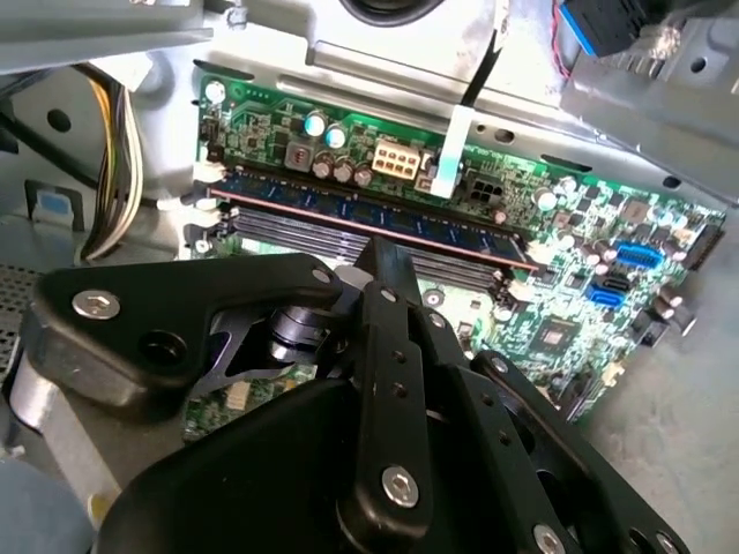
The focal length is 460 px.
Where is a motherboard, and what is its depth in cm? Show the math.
Position in the image: (558, 256)
Opposite edges: (222, 181), (691, 327)
Size in pixels = √((691 - 222)² + (327 - 181)²) = 491 px
Actual size ≈ 23.3 cm
Depth = focal length × actual size / size in pixels = 460 × 23.3 / 491 = 21.8 cm
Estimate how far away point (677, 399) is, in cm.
22.4
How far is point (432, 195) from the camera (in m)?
0.21
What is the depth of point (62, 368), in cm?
6.5
